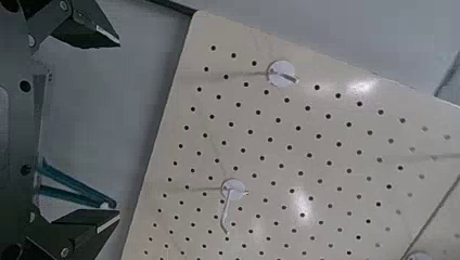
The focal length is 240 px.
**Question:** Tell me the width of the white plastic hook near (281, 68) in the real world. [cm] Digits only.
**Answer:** 3.4

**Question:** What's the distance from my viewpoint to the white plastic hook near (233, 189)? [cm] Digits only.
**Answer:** 34.2

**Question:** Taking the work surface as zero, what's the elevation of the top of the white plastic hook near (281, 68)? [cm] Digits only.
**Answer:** 3.7

